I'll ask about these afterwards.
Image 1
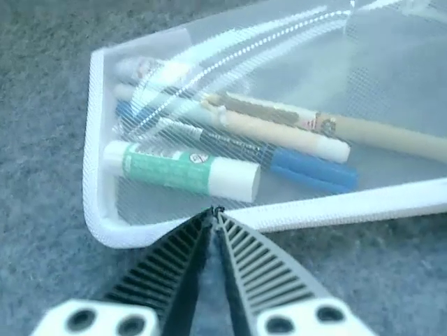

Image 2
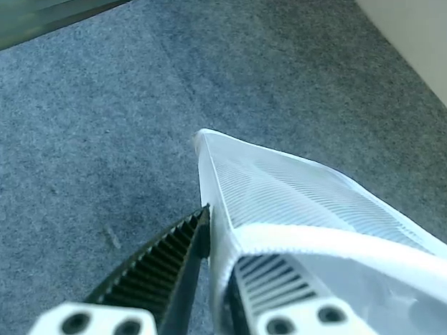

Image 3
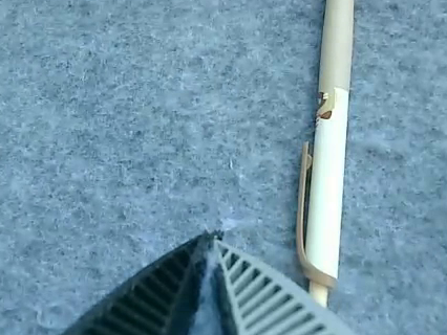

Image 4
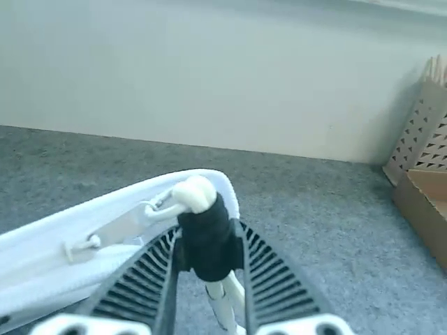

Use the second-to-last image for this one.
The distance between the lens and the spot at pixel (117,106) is 0.190 m.
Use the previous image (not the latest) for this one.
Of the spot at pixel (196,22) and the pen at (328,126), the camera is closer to the pen at (328,126).
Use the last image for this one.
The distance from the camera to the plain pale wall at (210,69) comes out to 0.452 m.
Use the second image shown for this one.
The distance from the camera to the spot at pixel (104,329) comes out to 0.071 m.
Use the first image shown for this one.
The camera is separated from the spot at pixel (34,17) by 0.260 m.
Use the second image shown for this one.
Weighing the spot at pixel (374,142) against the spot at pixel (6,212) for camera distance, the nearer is the spot at pixel (6,212).
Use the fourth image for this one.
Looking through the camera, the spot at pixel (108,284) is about 0.087 m away.
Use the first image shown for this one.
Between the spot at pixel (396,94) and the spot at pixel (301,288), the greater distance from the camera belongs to the spot at pixel (396,94).
